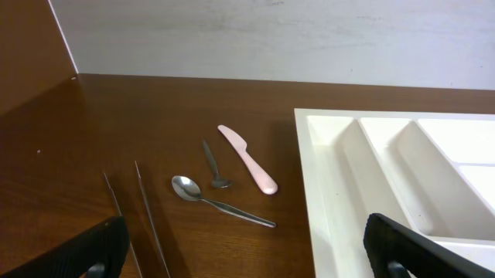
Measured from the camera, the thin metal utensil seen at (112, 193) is 32.4 cm away.
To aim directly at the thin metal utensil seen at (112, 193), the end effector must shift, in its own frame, down.
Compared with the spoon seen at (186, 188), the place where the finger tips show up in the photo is lower.
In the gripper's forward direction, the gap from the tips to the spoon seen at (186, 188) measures 19.5 cm.
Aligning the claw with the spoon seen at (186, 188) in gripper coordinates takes 8.1 cm left and 13.0 cm down.
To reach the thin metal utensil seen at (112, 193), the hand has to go left.
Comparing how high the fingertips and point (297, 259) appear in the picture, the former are higher.
